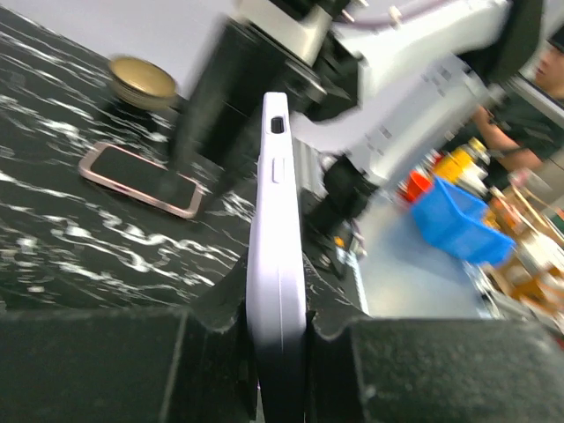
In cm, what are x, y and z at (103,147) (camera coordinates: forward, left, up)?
(47.6, 25.1, 9.4)

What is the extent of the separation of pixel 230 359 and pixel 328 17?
0.216 meters

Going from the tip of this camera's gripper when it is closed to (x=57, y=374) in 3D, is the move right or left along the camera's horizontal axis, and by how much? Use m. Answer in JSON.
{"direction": "left", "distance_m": 0.018}

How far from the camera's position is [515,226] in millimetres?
3049

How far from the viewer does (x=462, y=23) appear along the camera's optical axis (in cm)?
35.8

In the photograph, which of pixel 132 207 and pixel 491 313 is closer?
pixel 132 207

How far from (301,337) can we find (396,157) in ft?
1.542

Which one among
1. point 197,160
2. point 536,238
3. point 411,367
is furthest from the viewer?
point 536,238

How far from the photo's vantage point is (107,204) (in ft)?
1.404

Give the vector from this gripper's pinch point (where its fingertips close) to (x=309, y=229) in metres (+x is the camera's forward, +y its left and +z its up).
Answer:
(0.453, -0.048, -0.007)

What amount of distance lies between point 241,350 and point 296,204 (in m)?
0.041

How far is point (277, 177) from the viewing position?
10.7cm

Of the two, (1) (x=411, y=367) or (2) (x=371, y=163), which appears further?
(2) (x=371, y=163)

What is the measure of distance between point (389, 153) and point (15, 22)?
67.1 centimetres

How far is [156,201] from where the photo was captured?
0.462m

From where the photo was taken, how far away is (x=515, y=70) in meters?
0.422

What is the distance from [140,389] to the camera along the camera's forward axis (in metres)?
0.031

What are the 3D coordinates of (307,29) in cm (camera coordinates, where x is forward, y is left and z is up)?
(21.9, -1.5, 11.9)

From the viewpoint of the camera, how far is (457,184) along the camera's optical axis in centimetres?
137.4

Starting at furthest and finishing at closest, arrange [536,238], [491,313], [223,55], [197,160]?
[536,238], [491,313], [197,160], [223,55]

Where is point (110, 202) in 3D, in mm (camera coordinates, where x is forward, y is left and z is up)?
(434, 220, 16)

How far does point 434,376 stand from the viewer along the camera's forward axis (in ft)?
0.101

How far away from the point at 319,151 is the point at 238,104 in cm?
67.1

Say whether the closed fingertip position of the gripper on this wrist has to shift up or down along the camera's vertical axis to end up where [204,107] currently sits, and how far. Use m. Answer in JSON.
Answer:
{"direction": "up", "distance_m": 0.086}

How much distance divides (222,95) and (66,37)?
62.6cm

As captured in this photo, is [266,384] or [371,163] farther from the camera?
[371,163]

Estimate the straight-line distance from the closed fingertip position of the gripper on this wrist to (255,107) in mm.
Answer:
131
